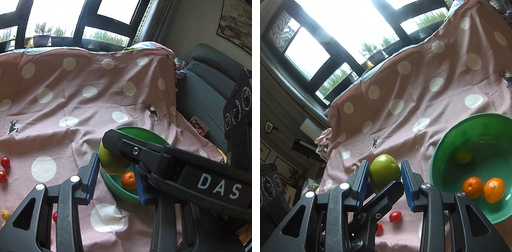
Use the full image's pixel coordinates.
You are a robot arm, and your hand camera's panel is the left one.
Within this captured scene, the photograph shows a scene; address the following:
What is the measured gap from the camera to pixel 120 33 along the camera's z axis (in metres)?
1.017

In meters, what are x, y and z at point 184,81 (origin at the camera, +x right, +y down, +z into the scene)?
(0.425, -0.318, 0.735)

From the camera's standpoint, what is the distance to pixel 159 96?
599mm

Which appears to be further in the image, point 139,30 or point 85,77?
point 139,30

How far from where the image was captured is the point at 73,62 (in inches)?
18.01

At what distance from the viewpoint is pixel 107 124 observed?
41.0cm

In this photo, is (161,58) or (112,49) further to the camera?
(112,49)

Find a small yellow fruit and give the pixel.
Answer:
(5, 214)

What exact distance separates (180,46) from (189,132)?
38.07 inches

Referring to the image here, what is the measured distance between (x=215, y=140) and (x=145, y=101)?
18.40 inches

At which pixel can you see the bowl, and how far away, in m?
(117, 191), 0.188 m

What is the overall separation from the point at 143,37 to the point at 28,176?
131.0cm

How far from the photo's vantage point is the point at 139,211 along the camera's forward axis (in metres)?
0.200

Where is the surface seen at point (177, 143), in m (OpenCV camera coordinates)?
(0.229, 0.076, 0.490)

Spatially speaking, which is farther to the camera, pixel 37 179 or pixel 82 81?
pixel 82 81

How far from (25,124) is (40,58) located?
0.325 m

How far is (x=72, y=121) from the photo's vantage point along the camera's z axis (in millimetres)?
357

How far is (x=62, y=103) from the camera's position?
1.272 feet

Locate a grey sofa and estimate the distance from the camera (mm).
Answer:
[206,92], 647 mm

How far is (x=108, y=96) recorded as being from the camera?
1.720 ft
